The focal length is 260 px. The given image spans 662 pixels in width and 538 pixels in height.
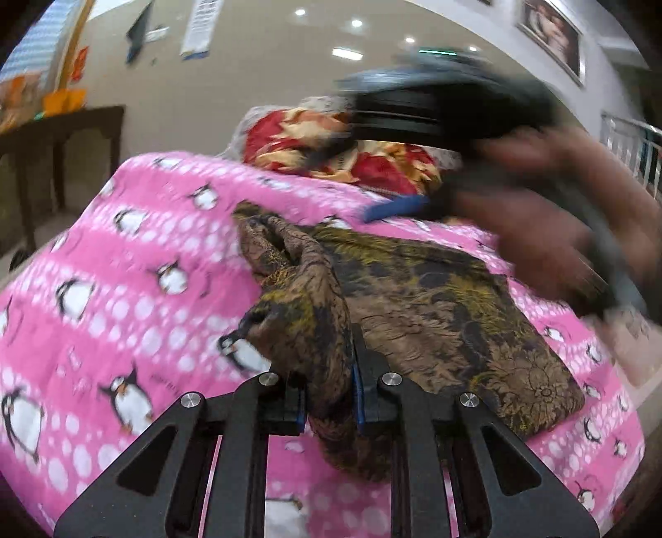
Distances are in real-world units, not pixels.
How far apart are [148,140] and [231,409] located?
1.708m

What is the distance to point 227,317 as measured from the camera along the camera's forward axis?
0.676 feet

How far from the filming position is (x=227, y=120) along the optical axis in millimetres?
1110

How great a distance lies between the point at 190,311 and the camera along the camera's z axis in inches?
7.70

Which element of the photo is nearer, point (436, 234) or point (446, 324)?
point (446, 324)

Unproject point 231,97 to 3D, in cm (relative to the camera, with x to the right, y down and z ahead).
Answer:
(-51.1, -91.2, 104.2)

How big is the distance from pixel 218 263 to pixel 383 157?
2.365ft

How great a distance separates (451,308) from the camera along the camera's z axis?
0.272m

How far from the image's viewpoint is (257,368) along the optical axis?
0.566 ft

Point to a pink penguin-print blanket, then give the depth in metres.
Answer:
(124, 269), 0.197 metres

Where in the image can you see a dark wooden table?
(62, 137)

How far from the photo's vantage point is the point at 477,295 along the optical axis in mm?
306

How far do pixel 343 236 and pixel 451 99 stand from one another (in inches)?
8.90

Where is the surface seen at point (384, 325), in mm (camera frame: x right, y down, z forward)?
(52, 50, 226)

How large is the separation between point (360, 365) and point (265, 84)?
139.4cm

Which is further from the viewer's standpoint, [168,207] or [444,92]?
[168,207]

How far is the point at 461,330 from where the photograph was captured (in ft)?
0.816

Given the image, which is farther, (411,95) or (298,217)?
(298,217)

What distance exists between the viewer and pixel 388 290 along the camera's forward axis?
26.6 cm
